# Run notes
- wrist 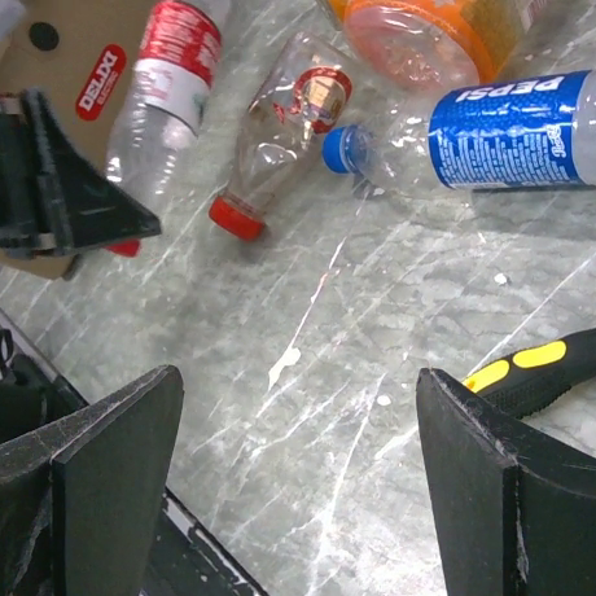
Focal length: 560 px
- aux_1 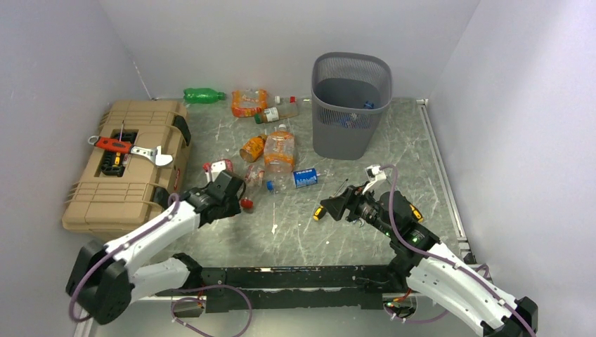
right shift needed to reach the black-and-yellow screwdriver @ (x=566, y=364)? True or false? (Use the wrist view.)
True.

